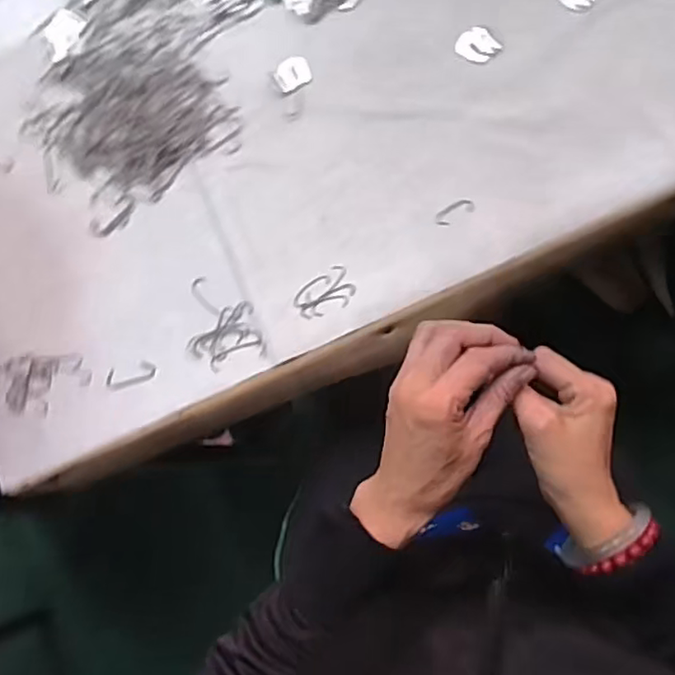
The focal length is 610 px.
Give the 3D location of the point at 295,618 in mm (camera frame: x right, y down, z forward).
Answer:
(-25, 180, 384)

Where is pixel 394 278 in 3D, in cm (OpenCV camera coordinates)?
(5.2, -5.0, 52.3)

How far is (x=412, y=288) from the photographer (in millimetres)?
516

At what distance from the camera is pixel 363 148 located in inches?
21.89

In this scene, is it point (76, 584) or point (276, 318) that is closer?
point (276, 318)

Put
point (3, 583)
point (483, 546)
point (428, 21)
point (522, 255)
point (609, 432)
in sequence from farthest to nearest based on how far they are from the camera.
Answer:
point (3, 583) > point (428, 21) > point (522, 255) > point (483, 546) > point (609, 432)

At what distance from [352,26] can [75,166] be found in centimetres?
28.6

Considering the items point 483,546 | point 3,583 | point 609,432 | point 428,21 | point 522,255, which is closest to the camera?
point 609,432

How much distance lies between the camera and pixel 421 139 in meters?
0.547

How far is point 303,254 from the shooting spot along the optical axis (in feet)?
1.776

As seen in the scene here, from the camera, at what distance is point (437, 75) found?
555mm

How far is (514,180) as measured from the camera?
20.39 inches

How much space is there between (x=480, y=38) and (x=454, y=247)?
0.647ft

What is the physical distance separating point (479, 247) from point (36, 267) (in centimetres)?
39.4

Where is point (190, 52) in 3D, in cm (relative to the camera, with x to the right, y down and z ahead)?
(-13.3, -26.4, 59.5)

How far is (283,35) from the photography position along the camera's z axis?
1.914ft

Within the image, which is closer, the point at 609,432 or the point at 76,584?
the point at 609,432

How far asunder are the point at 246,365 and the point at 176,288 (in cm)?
9.7

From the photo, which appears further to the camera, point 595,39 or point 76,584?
point 76,584

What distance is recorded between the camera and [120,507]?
1.469 metres

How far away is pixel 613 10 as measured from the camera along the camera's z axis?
0.530m

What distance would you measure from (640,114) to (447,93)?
0.166 metres

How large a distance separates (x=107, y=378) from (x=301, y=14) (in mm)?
376
